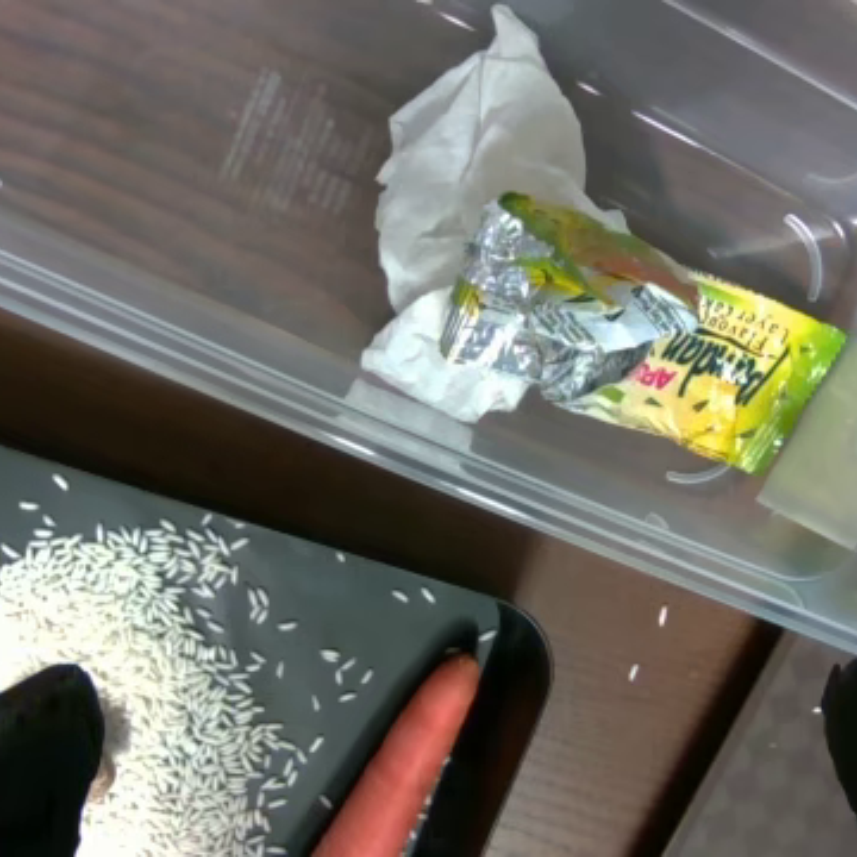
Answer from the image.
Q: What is the projected distance from the fingertips to the black tray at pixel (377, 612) along the approach direction?
(A) 142 mm
(B) 48 mm
(C) 28 mm
(D) 82 mm
A: (A)
Q: How far is the carrot from where the fingertips are?
(A) 183 mm
(B) 112 mm
A: (A)
Q: With a tolerance of 43 mm, is the gripper pointed at the black tray?
(A) Yes
(B) No
A: (B)
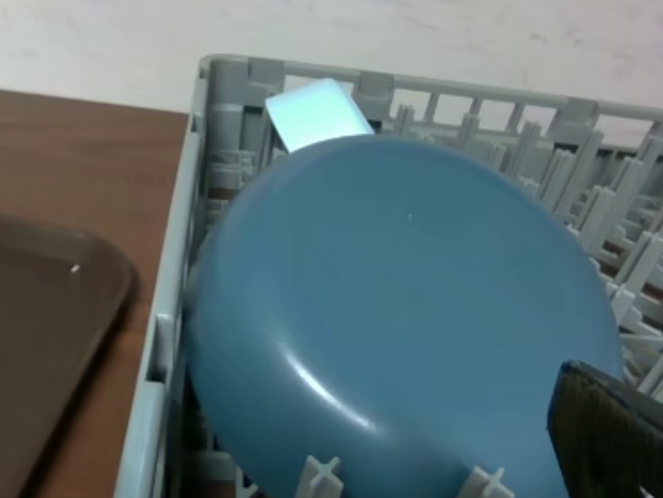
Q: What is the projected distance from the fingertips to the rack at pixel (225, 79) along the approach direction?
(A) 1448 mm
(B) 771 mm
(C) 2717 mm
(D) 411 mm
A: (D)
Q: How far is the white bowl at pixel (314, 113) from where the fingertips are?
(A) 1256 mm
(B) 575 mm
(C) 263 mm
(D) 121 mm
A: (C)
Q: With a tolerance of 38 mm, is the gripper pointed at the blue plate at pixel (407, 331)?
(A) Yes
(B) No
A: (B)
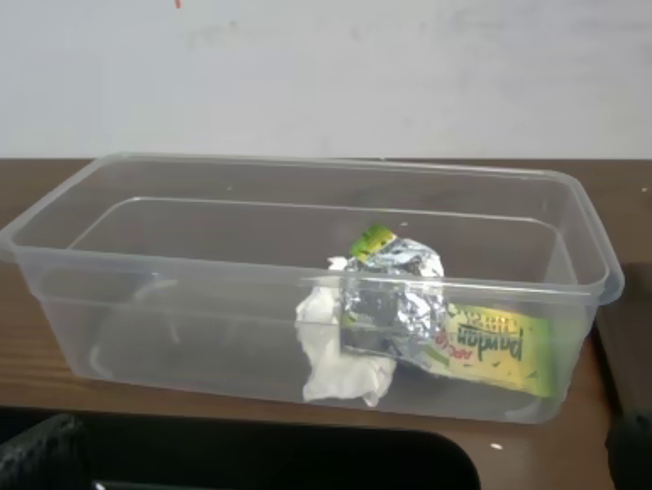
Q: What is the projected distance from the fingertips to the black tray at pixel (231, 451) along the approach direction?
(A) 123 mm
(B) 57 mm
(C) 84 mm
(D) 182 mm
A: (A)
Q: How far is the crumpled wrapper from where the fingertips are?
(A) 117 mm
(B) 173 mm
A: (B)
